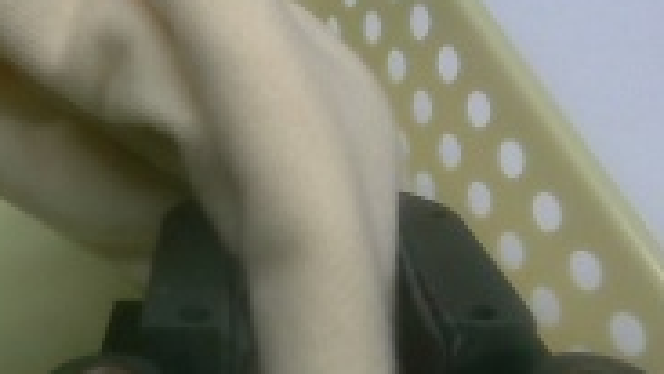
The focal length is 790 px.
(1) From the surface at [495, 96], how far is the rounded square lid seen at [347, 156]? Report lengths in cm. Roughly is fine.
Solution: No rounded square lid in view
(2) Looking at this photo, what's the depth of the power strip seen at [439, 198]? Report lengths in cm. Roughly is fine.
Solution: Not in view
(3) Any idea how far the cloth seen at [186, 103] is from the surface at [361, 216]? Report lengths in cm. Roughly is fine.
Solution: ~2 cm
